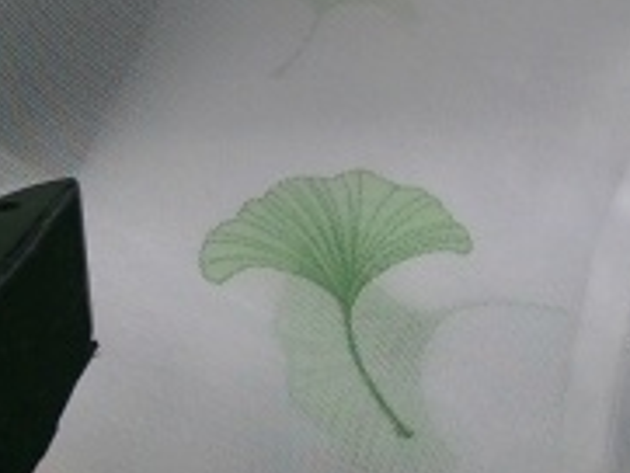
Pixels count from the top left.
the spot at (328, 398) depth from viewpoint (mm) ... 139
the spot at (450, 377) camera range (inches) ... 5.6
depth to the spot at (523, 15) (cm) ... 19.3
